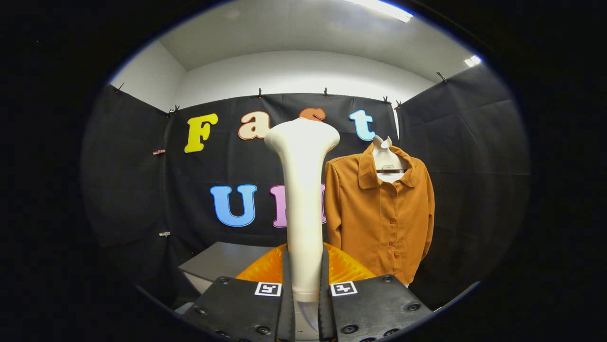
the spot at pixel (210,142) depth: 864 millimetres
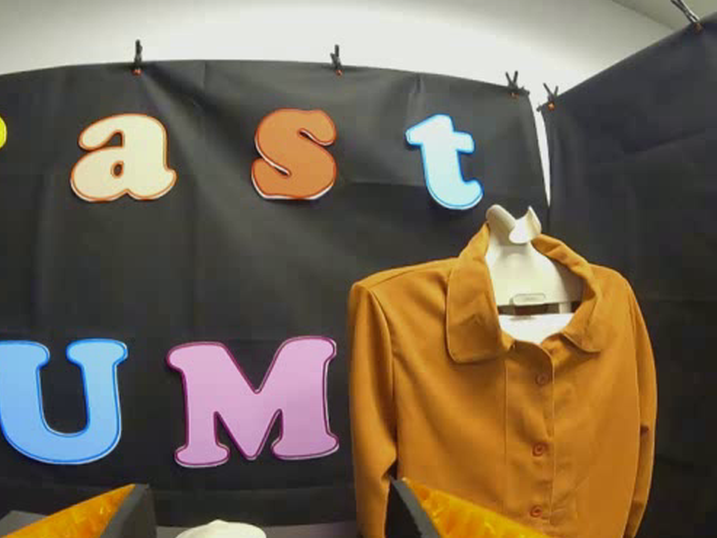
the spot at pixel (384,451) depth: 473 millimetres
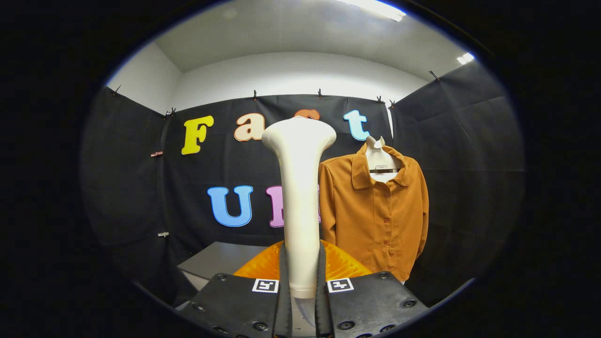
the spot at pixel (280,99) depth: 1006 millimetres
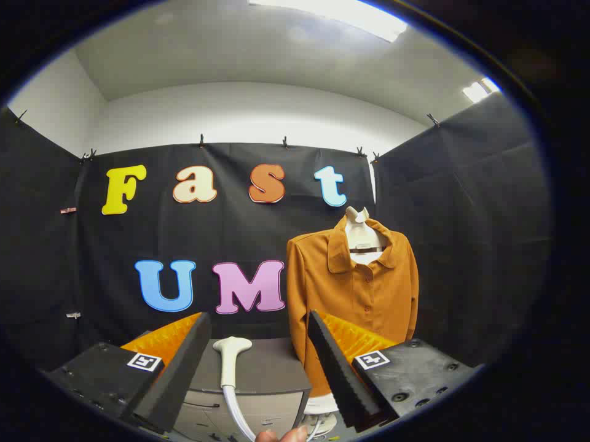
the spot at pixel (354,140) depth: 1426 millimetres
